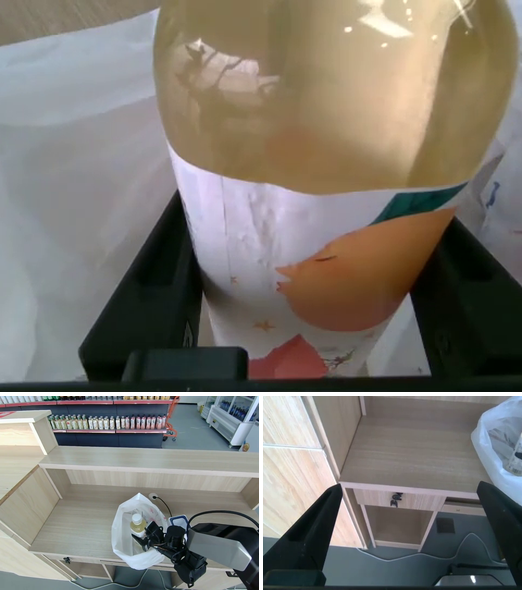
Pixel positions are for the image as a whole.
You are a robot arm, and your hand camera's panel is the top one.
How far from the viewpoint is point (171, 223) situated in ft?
0.311

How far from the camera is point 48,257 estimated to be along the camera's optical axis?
0.138 meters

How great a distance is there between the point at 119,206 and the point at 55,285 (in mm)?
40

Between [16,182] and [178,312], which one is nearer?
[178,312]

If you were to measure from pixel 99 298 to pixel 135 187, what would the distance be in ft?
0.161

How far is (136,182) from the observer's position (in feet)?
0.529

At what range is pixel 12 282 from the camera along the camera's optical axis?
0.126 meters

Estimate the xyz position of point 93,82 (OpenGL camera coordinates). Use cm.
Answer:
(-6.4, 4.4, -13.7)

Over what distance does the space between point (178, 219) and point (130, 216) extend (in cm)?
7.6

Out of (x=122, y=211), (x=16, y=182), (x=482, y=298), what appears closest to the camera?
(x=482, y=298)

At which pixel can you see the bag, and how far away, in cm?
(39,196), 13.4 cm

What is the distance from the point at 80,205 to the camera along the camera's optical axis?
14.6cm

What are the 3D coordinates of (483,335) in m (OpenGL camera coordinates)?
(0.041, -0.026, -0.065)

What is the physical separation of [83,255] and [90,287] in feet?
0.044

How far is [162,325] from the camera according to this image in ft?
0.230

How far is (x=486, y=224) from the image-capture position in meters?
0.180

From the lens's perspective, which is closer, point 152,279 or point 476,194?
point 152,279

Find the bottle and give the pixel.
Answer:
[327, 186]

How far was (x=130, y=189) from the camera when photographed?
16.0 cm
